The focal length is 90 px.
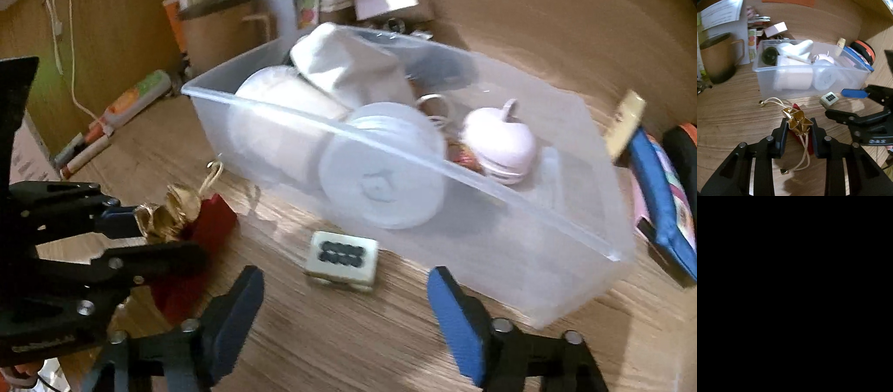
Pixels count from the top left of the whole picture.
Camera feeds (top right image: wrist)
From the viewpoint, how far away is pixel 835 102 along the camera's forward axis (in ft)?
0.572

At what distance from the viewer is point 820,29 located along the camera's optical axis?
1.058 ft

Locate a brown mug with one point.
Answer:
(719, 59)

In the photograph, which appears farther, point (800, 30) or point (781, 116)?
point (800, 30)

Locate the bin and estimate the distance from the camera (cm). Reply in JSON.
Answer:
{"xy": [763, 68], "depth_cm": 11.1}

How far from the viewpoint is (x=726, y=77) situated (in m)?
0.186

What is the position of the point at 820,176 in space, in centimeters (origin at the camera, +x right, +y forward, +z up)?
(3.4, 9.2, -11.0)

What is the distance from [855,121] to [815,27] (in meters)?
0.401

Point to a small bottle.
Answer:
[840, 47]

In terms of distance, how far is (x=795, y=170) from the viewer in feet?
0.317

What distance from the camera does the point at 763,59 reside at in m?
0.181

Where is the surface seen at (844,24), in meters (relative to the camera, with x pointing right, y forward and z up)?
(0.243, 0.305, 0.371)

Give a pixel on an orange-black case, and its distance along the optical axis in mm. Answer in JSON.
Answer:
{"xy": [864, 51], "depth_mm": 305}

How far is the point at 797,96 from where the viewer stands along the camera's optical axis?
18.1 centimetres

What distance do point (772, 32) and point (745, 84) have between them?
189mm

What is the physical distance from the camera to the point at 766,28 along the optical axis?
22.6 cm

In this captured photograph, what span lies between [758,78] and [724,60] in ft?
0.427

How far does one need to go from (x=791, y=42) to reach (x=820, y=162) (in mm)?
281

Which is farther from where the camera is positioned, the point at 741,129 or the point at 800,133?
the point at 741,129

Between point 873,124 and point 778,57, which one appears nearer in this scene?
point 873,124

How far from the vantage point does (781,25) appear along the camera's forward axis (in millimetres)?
231

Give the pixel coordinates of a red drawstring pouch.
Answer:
(798,138)
